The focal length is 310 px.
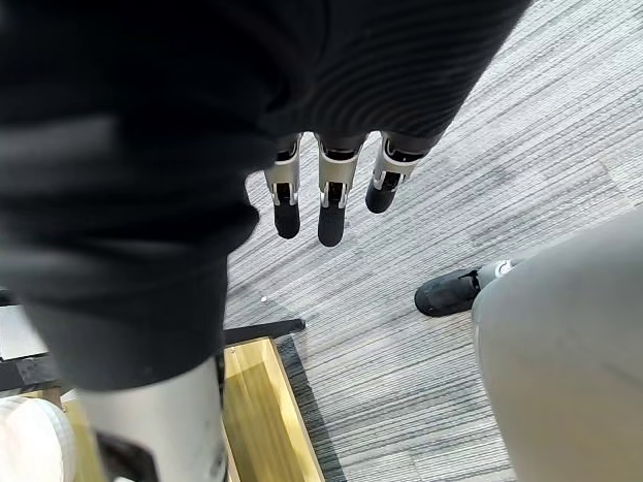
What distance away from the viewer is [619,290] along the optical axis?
0.130 meters

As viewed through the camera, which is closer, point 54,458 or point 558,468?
point 558,468

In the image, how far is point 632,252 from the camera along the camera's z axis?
9.9cm

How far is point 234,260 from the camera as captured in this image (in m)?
0.756

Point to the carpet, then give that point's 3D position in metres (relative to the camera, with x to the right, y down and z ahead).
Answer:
(483, 178), at (0.270, -0.105, 0.537)

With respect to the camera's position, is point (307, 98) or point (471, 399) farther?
point (471, 399)

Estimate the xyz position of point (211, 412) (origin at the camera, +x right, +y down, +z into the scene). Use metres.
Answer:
(-0.024, 0.037, 0.065)

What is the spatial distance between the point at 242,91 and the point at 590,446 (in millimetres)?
184

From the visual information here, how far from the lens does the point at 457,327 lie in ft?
1.726

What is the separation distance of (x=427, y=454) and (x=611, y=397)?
50.1 centimetres

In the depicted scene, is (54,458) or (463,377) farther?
(463,377)

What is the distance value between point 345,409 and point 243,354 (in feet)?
0.737

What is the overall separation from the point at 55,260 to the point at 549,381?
0.619 ft

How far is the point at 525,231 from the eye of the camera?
1.641ft

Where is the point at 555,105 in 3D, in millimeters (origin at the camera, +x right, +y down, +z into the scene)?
(365, -211, 506)

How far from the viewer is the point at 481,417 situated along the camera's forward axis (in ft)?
1.627

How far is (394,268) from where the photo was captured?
582 mm

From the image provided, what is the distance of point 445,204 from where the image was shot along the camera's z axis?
557 millimetres
